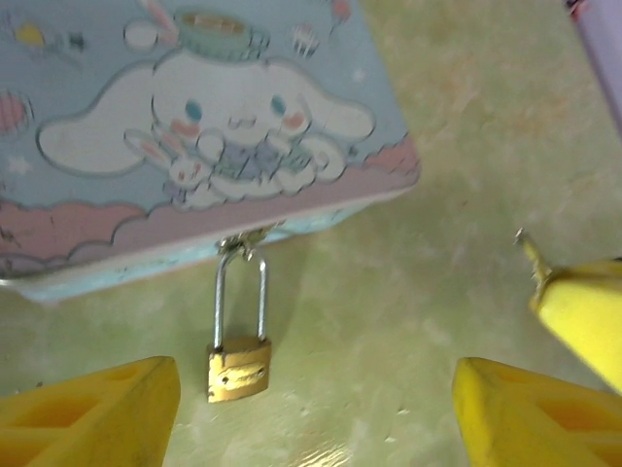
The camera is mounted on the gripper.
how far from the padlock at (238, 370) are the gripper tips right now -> Around 0.091 metres
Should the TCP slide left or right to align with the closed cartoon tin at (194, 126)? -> Left
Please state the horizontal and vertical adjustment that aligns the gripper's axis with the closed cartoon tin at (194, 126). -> 0.043 metres left, 0.040 metres up
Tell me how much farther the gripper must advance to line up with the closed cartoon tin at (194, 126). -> Around 0.066 metres
